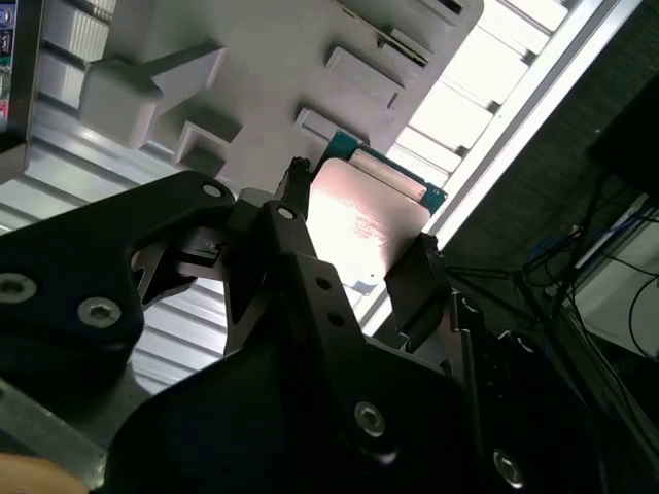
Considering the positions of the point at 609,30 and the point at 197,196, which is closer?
the point at 197,196

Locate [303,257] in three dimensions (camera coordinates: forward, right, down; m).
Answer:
(0.091, -0.005, 0.003)

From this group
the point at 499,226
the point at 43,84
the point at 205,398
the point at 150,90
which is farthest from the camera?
the point at 499,226

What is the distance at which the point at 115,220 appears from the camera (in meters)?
0.082

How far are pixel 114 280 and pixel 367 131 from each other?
0.271 m

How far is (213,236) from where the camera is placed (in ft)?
0.335

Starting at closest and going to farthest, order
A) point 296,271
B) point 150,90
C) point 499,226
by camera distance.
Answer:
1. point 296,271
2. point 150,90
3. point 499,226

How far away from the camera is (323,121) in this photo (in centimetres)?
30.1

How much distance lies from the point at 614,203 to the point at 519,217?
0.858ft

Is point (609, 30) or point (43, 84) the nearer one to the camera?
point (609, 30)

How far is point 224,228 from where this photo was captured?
0.103 meters

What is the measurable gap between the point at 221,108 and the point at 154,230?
25.0 cm

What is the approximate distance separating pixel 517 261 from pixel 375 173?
1.389 m

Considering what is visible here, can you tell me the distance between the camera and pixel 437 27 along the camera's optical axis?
0.276 meters

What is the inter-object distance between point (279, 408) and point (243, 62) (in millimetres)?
282

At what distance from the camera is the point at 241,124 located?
31.6 centimetres

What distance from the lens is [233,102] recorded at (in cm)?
30.8

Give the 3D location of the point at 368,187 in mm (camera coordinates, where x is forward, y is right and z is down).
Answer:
(136, 13, -19)

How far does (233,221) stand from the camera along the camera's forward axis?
0.106 meters

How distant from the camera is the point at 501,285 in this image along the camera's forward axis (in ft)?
4.428

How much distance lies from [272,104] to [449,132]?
0.139m

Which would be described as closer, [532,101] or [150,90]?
[150,90]

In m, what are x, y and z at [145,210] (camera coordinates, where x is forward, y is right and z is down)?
(0.088, -0.039, -0.007)
